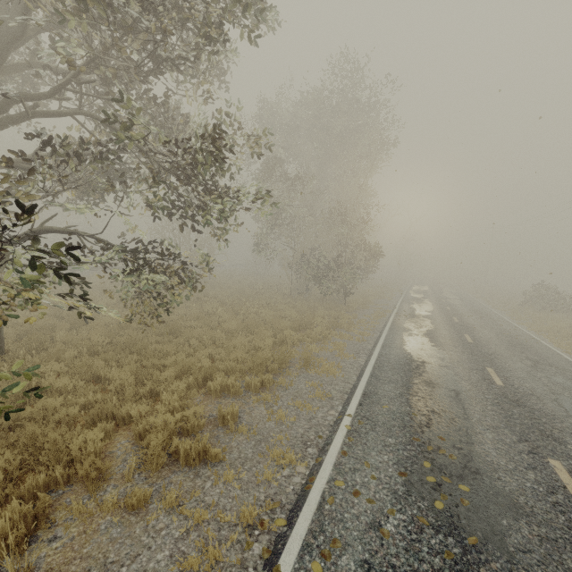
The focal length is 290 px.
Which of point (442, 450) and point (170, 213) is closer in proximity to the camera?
point (442, 450)

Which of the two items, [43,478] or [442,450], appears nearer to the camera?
[43,478]

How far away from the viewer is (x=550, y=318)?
2092cm

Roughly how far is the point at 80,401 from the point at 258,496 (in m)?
4.58

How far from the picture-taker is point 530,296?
27500mm

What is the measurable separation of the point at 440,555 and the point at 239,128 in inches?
348

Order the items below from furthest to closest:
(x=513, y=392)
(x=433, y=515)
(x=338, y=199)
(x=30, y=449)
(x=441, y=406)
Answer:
(x=338, y=199)
(x=513, y=392)
(x=441, y=406)
(x=30, y=449)
(x=433, y=515)

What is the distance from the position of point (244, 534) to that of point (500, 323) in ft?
67.2

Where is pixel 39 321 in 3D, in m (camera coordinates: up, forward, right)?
(-1.30, 10.54, -9.07)

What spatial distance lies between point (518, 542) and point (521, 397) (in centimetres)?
532

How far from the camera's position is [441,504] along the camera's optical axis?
4062 mm

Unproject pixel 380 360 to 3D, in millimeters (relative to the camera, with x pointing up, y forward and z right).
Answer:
(-2595, 9945, 3279)

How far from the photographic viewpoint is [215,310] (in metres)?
14.9

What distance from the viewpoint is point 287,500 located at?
419 cm

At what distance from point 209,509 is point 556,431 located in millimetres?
7199

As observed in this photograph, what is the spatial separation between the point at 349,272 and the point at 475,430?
13750mm

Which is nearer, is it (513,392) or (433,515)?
(433,515)

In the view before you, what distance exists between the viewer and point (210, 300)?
55.2ft

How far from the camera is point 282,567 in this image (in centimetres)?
319

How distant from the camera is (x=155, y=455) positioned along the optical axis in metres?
4.53

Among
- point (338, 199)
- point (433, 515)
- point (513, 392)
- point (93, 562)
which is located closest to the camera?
point (93, 562)

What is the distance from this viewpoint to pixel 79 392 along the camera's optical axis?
6559 mm
